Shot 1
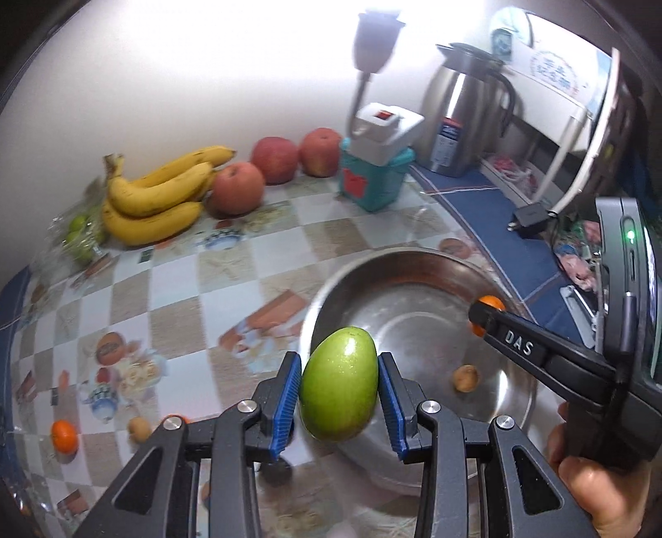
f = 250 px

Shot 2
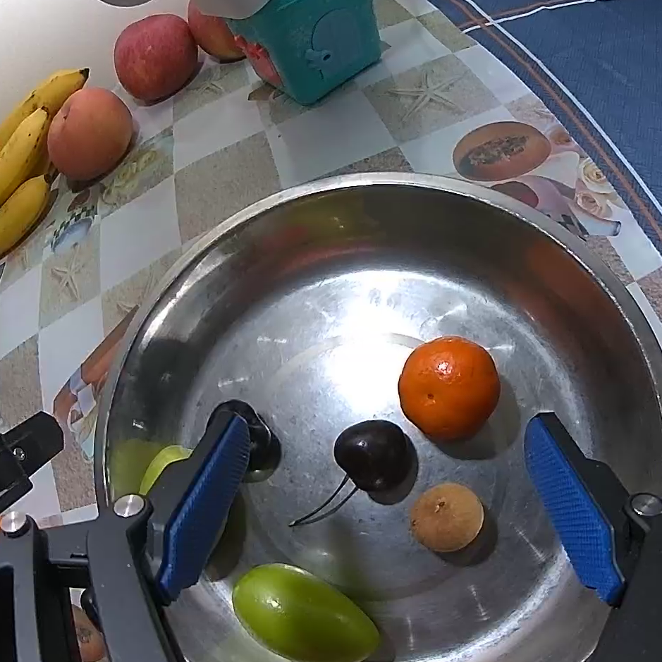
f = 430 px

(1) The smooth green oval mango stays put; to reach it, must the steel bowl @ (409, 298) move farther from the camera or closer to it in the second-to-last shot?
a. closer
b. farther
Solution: a
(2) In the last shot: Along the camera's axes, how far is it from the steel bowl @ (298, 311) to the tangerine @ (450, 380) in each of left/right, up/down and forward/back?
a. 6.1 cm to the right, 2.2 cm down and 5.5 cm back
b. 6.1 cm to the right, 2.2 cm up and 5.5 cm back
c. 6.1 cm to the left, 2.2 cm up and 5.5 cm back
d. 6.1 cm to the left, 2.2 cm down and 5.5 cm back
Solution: a
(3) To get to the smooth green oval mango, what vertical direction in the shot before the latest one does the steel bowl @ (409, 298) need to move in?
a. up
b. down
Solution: b
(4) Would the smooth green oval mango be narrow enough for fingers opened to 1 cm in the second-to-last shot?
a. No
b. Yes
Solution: a
